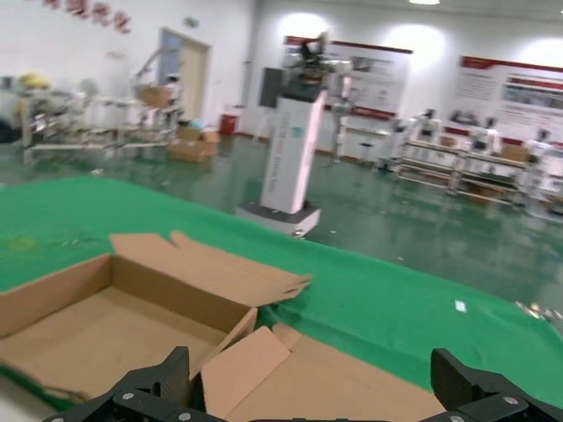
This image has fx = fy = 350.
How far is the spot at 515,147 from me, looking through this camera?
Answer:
17.7ft
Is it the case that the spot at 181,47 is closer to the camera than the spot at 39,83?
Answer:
No
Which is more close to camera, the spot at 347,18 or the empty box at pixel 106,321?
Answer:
The empty box at pixel 106,321
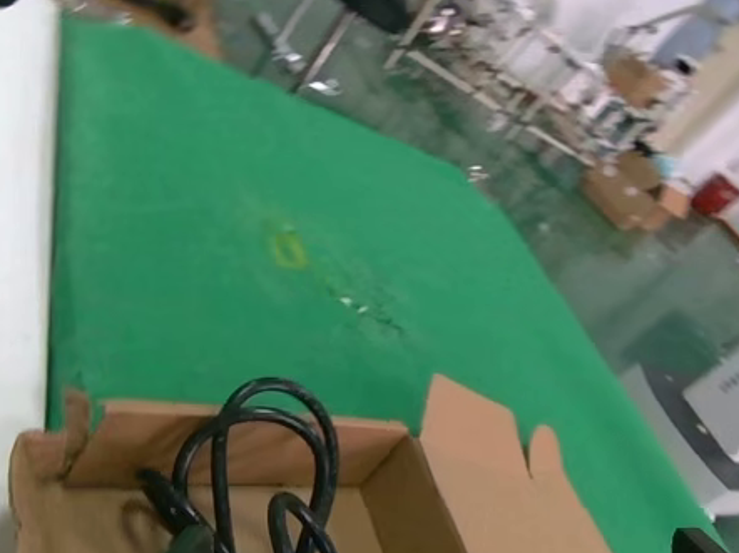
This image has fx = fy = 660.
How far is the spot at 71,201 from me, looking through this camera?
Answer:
1.4ft
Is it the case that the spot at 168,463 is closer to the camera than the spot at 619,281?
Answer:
Yes
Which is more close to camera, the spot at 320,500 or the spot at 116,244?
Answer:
The spot at 320,500
